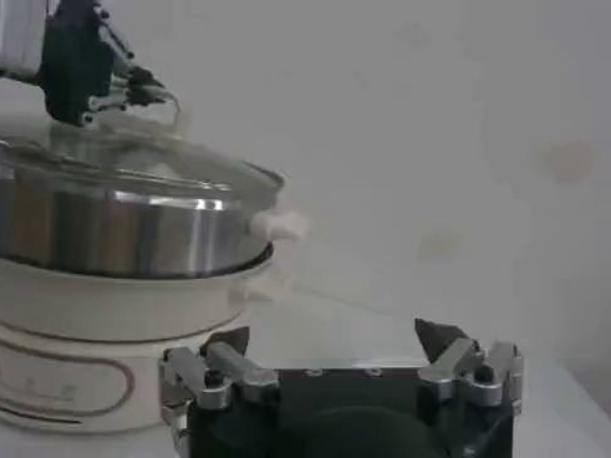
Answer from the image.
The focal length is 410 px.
Q: Distance of the spot at (220, 285) from camera < 10in?
A: Nope.
Q: What is the distance between the camera and the spot at (529, 45)? A rough figure will do.
A: About 24in.
Q: Tell me which of the spot at (574, 420) and the spot at (534, 199) sits nearer to the lens.
A: Looks like the spot at (574, 420).
Q: Estimate the real-world distance between the spot at (325, 144) and the spot at (529, 45). A rough figure will do.
A: Best guess: 14in.
Q: Give an estimate of the distance between the spot at (410, 197) and the spot at (410, 335). A rough figure will do.
A: Roughly 9in.
Q: What is the distance between the spot at (220, 285) and the spot at (534, 199), measured point to point? A rough figure will do.
A: The distance is about 22in.
